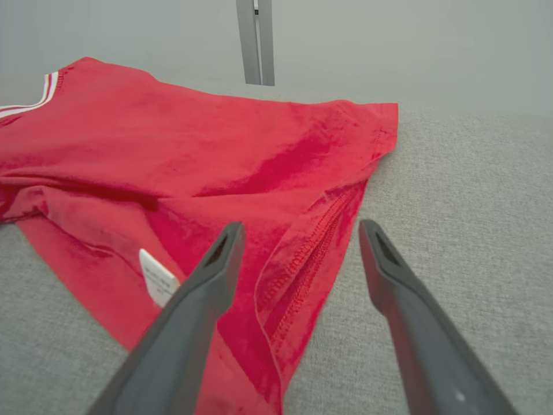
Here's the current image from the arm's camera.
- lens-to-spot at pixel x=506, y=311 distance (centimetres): 14.9
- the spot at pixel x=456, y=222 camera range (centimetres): 19.5
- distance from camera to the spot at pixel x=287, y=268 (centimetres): 16.4
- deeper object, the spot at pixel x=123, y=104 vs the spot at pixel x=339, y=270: spot at pixel x=123, y=104
